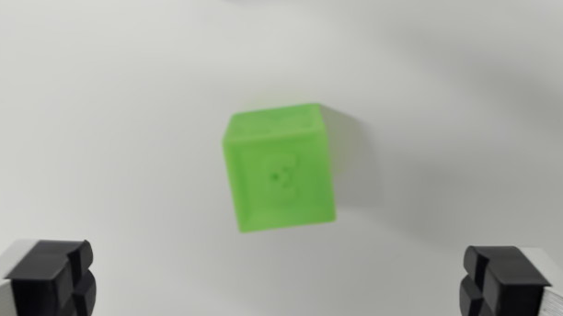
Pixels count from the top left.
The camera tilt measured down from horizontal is 70 degrees.
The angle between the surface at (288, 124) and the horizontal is 89 degrees.
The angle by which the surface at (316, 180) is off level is 4 degrees.
